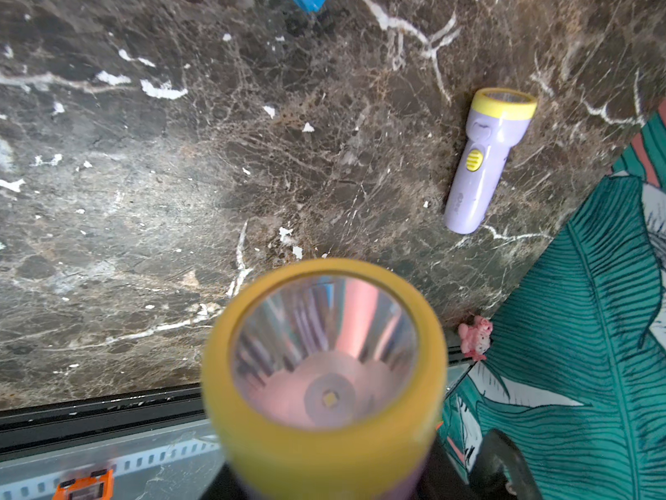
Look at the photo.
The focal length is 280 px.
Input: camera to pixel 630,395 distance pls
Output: Roughly 17.0 in
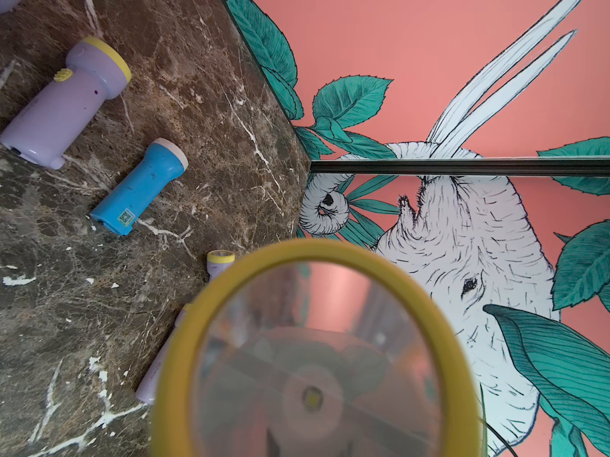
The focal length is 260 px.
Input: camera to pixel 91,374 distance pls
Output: Roughly 11.8 in
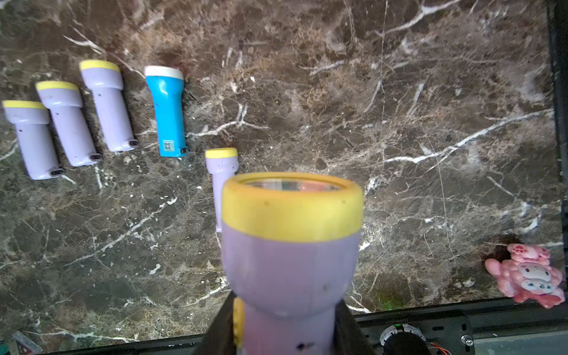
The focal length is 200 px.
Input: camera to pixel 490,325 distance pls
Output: Roughly 11.8 in
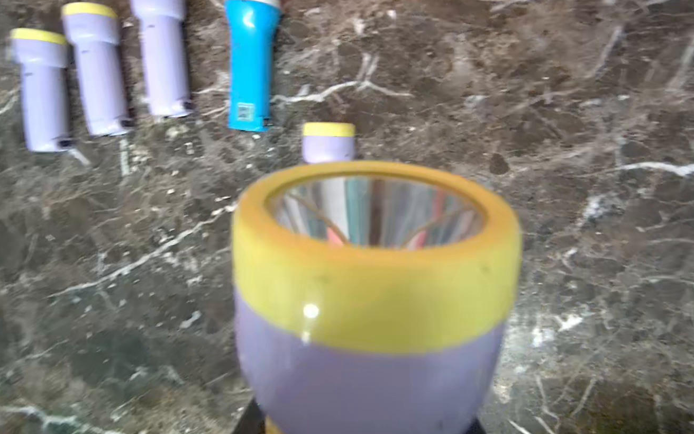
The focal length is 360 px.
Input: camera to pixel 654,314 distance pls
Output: Roughly 11.1 in
